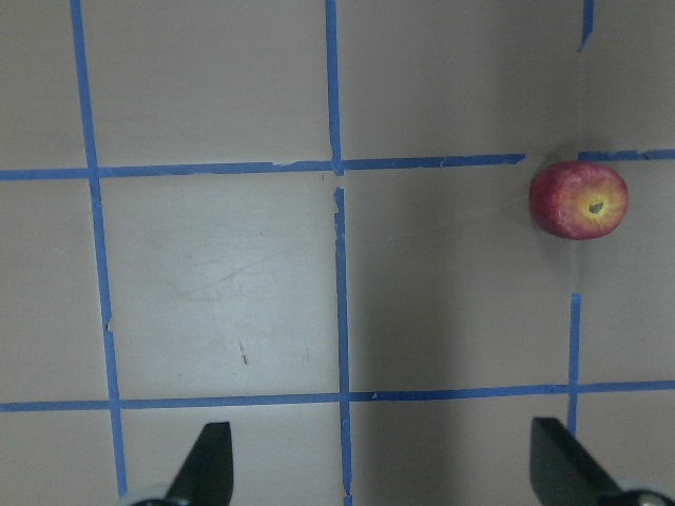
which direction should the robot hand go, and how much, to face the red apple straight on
19.2 cm right / 7.7 cm up

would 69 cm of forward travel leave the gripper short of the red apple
no

